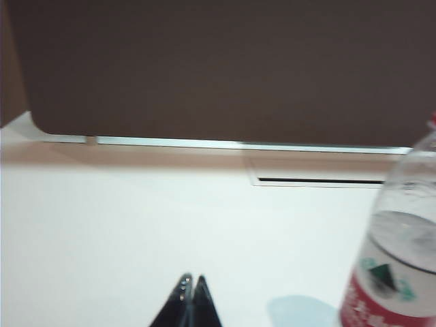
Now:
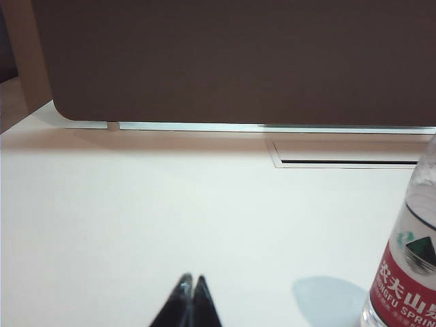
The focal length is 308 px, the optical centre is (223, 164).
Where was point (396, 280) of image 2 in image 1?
[361, 302]
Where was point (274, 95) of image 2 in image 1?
[252, 114]
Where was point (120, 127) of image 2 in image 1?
[99, 141]
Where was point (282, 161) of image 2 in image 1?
[259, 179]
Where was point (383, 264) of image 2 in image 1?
[349, 287]
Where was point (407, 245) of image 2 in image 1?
[369, 270]
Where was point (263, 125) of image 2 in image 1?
[241, 142]
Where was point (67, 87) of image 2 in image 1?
[46, 101]
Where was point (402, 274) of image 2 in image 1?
[366, 297]
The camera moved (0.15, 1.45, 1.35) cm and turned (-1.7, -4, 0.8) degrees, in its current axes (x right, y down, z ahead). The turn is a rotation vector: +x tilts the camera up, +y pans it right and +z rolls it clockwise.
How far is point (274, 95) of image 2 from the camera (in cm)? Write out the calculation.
Match in image 1: (252, 114)
Lens distortion: small
With the camera's turn undone = (252, 114) rotated by (1.7, 4, -0.8) degrees = (273, 104)
Parallax in y = 104 - 95 = 9 px, too small to triangulate
Depth ≈ 58.2 cm
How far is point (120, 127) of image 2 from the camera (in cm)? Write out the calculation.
Match in image 1: (99, 141)
Lens distortion: small
With the camera's turn undone = (99, 141) rotated by (1.7, 4, -0.8) degrees = (123, 134)
Parallax in y = 134 - 127 = 7 px, too small to triangulate
Depth ≈ 62.7 cm
